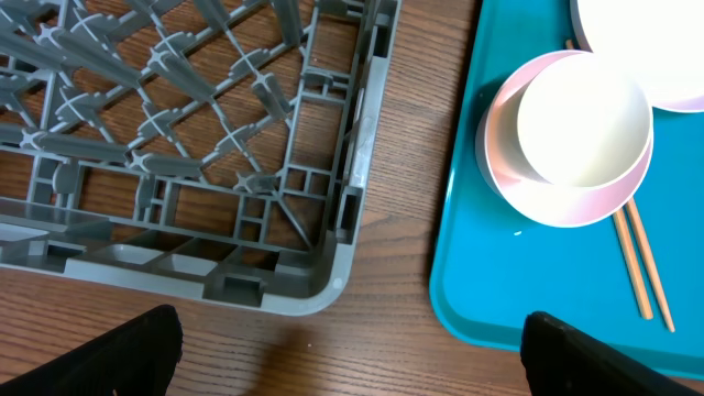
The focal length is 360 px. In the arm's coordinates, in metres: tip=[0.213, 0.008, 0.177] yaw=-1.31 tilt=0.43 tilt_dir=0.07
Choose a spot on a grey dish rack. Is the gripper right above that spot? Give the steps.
Grey dish rack: at (57, 242)
Spot straight below the gripper: (335, 262)
Error right in the picture ≈ -0.152 m
Error up in the picture ≈ 0.004 m
Picture right, in the arm's axes = (cos(yaw), sin(yaw)) = (cos(-1.31), sin(-1.31)) = (0.258, -0.966)
Picture up, in the arm's axes = (-sin(yaw), cos(yaw)) = (0.966, 0.258)
Move = error right * picture right + error up * picture up = -0.152 * (0.258, -0.966) + 0.004 * (0.966, 0.258) = (-0.035, 0.148) m
Goal = tip + move = (0.213, 0.008) + (-0.035, 0.148) = (0.178, 0.156) m
Distance to move = sqrt((-0.035)^2 + 0.148^2) = 0.152 m
Lined up (within 0.02 m)? 0.152 >= 0.02, so no
